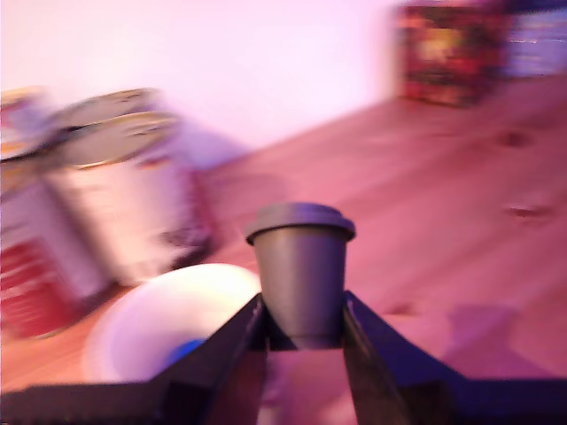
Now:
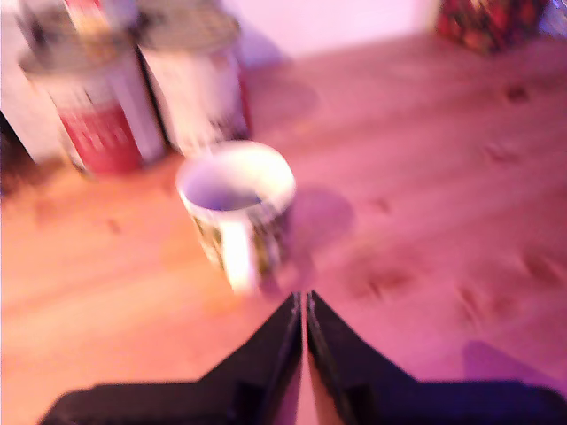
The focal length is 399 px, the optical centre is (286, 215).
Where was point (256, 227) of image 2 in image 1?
hidden
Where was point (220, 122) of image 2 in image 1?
[172, 238]
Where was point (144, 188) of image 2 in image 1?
[83, 344]
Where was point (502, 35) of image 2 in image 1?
[474, 85]
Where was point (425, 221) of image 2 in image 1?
[467, 320]
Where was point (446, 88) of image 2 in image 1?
[433, 149]
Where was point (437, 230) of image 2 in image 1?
[487, 331]
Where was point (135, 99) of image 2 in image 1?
[55, 232]
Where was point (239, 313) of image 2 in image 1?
out of view
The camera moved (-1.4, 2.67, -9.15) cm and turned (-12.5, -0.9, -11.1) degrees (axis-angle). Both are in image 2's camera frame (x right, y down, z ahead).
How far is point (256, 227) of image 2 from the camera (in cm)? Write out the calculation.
Match in image 1: hidden, so can't triangulate
Depth by eye: about 26.9 cm
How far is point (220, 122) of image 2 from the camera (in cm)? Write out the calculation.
Match in image 1: (172, 238)
Lens distortion: small
With the camera's turn undone = (172, 238) rotated by (12.5, 0.9, 11.1) degrees = (183, 129)
Parallax in x = 183 - 220 = -37 px
Pixels from centre = 183 - 286 = -103 px
Depth = (focal length * move right - pixels from centre * move ahead) / parallax = (399 * (-1.4) - (-103) * (-9.15)) / (-37) = (-558.6 - 942.45) / (-37) = -1501.05 / (-37) = 40.6 cm
